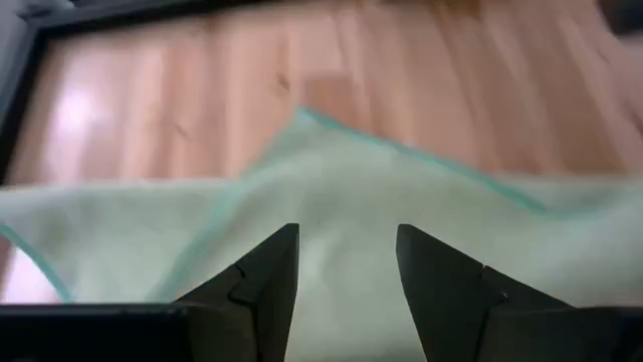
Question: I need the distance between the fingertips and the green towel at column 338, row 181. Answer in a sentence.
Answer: The gap between the jaw tips and the green towel at column 338, row 181 is about 98 mm.

